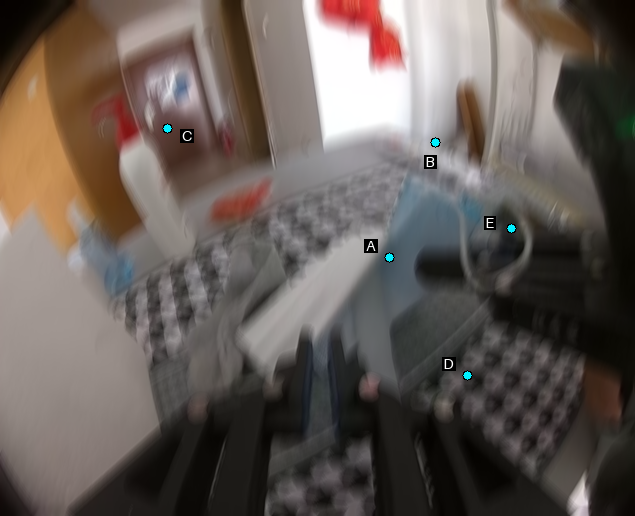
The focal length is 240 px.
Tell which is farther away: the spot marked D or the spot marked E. The spot marked E.
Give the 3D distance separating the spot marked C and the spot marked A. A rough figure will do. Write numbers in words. Three hundred seventy centimetres.
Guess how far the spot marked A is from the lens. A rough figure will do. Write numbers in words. Fifteen centimetres.
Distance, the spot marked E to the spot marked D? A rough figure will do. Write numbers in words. Eighteen centimetres.
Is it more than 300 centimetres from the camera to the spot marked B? Nope.
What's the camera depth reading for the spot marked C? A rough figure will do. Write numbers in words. Two hundred forty-one centimetres.
